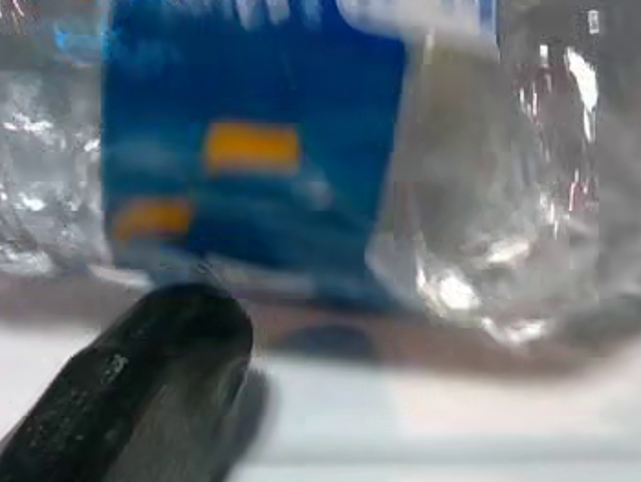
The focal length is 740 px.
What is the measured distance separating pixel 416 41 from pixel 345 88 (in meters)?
0.01

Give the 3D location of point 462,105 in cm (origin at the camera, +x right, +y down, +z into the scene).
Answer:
(1.9, -1.8, 9.8)

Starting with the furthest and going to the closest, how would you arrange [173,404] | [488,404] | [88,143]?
1. [488,404]
2. [88,143]
3. [173,404]

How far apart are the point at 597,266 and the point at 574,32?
3.6 cm

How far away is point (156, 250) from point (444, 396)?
0.165ft

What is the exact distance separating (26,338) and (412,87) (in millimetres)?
69

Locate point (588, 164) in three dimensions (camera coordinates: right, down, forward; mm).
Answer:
(40, -12, 106)

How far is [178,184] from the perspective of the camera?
0.323 feet

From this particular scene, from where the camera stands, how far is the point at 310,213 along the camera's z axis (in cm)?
10.0

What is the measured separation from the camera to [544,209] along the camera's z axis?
10.6cm

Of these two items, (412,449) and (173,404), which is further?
(412,449)

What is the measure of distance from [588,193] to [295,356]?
0.175ft

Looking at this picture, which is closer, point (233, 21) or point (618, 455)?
point (233, 21)

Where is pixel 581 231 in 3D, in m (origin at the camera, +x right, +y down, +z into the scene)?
(0.039, -0.002, 0.107)

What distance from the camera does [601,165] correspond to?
10.6 cm

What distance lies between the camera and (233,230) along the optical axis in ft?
0.34

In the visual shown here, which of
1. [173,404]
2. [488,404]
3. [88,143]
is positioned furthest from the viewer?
[488,404]

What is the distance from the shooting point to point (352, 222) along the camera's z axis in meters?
0.10

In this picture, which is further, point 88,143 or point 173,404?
point 88,143

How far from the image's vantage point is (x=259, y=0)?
9.1 centimetres

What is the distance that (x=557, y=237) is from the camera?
107 millimetres

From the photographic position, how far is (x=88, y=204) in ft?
0.33
